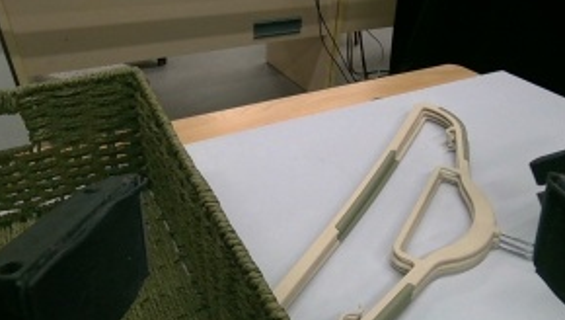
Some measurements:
From the lens, the surface at (246, 116) is about 23.1 inches away.
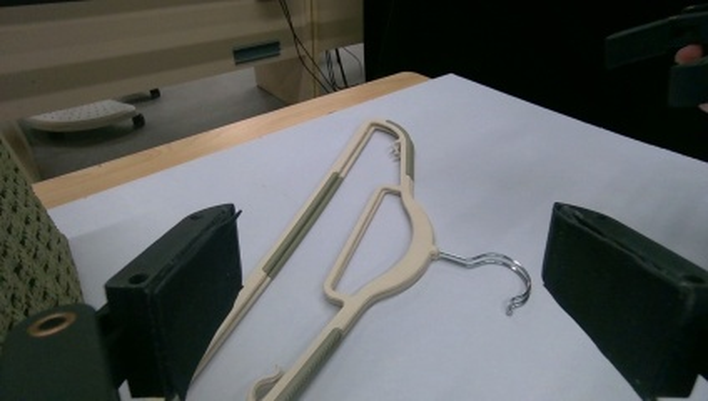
From the lens, the surface at (553, 284) is about 3.6 inches away.
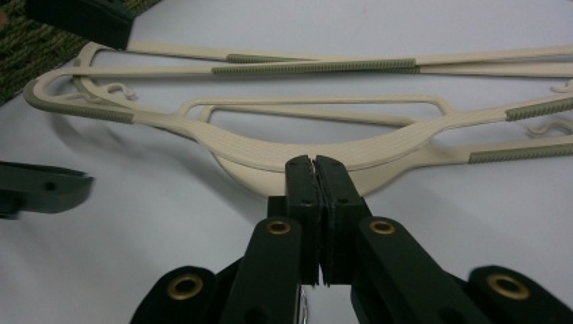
From the lens, the surface at (185, 247) is about 6.6 inches away.
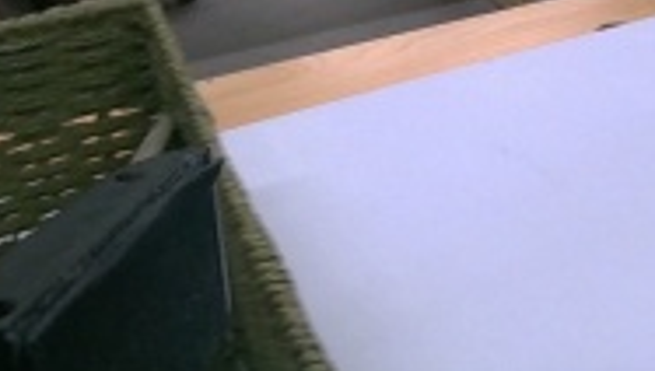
From the lens, the surface at (155, 145) is about 14.2 inches away.
